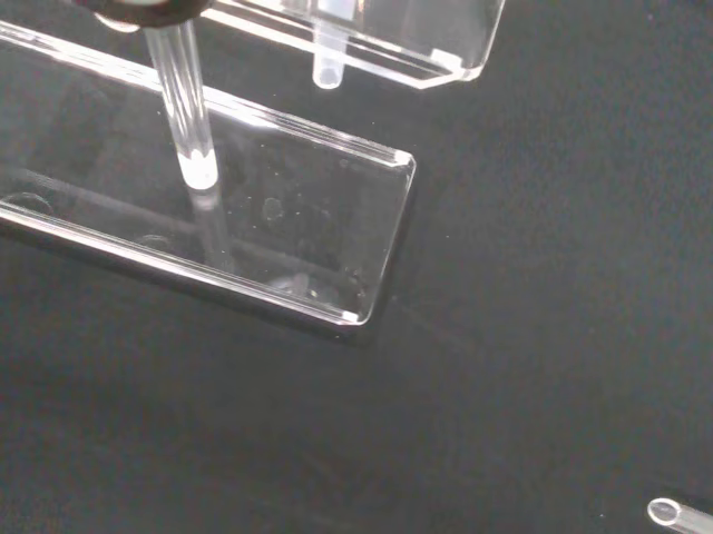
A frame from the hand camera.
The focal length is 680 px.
Question: How far would I have to move to get from pixel column 326, row 201 to pixel column 85, row 451 in a straight line?
a: 6.2 inches b: 9.8 inches
Answer: a: 6.2 inches

Question: Compare pixel column 85, row 451 with pixel column 573, row 72: which one is closer to the camera?
a: pixel column 85, row 451 b: pixel column 573, row 72
Answer: a: pixel column 85, row 451

Question: Which has the lower depth value, pixel column 557, row 137 or pixel column 339, row 480?
a: pixel column 557, row 137 b: pixel column 339, row 480
Answer: b: pixel column 339, row 480

Question: What's the camera's distance to pixel column 320, row 340?
a: 12.5 inches b: 20.0 inches c: 7.8 inches d: 4.9 inches
Answer: a: 12.5 inches

Question: Camera distance of pixel column 689, row 219?
a: 27.7 inches b: 7.5 inches c: 14.4 inches d: 53.1 inches
Answer: c: 14.4 inches

Question: What depth would a depth sensor at the camera report for pixel column 326, row 201?
a: 8.7 inches b: 13.4 inches
Answer: b: 13.4 inches

